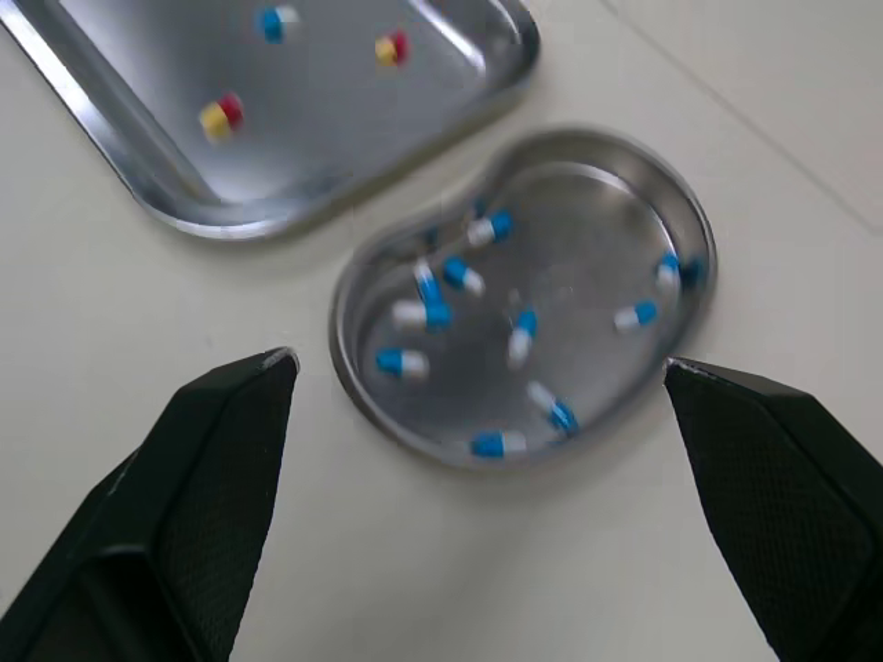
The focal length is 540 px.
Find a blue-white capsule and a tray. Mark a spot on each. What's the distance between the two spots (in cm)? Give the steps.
Blue-white capsule: pixel (556, 413), depth ≈ 21.4 cm
Tray: pixel (599, 207), depth ≈ 25.4 cm
Offset in the image plane ≈ 9.6 cm
Depth offset = 25.4 - 21.4 = 4.0 cm
Distance = √(offset in the image plane² + depth offset²) = √(9.6² + 4.0²) = 10.4 cm
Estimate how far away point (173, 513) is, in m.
0.057
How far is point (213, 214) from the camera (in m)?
0.219
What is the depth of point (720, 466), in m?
0.083
